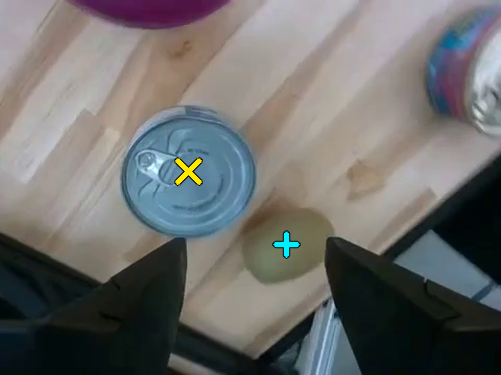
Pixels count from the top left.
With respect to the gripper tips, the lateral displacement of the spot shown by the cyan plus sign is 3.2 centimeters to the right.
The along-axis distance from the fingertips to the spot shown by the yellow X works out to 10.8 centimeters.
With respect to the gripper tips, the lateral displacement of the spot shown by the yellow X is 3.5 centimeters to the left.
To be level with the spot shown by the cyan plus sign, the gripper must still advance 12.1 centimeters.
